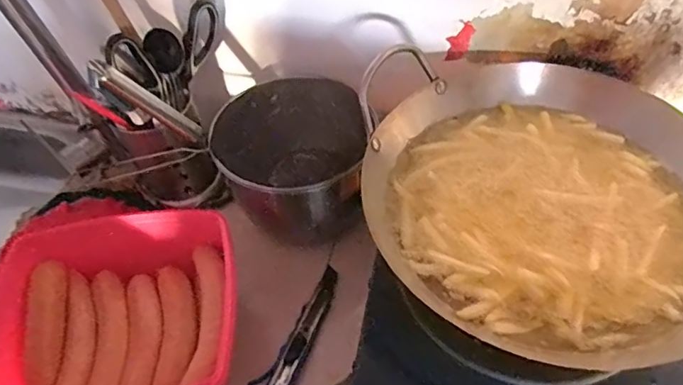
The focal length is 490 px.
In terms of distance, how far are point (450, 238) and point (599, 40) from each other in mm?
273

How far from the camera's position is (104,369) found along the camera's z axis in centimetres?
47.5

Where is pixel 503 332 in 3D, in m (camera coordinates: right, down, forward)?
(0.120, 0.104, 0.355)

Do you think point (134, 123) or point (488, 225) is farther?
point (134, 123)

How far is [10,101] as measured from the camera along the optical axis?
2.594ft

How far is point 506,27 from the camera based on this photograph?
509mm

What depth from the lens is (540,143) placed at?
47.3cm

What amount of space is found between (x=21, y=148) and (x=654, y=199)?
93.0 centimetres

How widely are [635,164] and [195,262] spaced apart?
0.446 meters

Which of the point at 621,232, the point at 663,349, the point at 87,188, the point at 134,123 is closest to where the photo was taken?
the point at 663,349

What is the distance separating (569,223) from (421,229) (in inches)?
4.95

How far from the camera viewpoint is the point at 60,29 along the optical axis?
2.423 feet

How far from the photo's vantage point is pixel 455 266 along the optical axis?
0.392 meters

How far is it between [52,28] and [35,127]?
0.166 metres

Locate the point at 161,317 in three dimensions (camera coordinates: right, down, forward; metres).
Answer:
(-0.182, 0.128, 0.501)

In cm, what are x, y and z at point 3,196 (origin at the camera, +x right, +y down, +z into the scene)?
(-62.0, 0.9, 92.6)

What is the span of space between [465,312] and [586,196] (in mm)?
166

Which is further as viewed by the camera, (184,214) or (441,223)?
(184,214)

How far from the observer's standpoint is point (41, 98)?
0.778m

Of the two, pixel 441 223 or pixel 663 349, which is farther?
pixel 441 223

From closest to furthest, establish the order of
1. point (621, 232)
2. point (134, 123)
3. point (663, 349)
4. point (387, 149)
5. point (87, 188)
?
point (663, 349)
point (621, 232)
point (387, 149)
point (134, 123)
point (87, 188)

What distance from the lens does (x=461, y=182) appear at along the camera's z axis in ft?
1.472

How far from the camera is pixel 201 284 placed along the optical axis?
0.506m
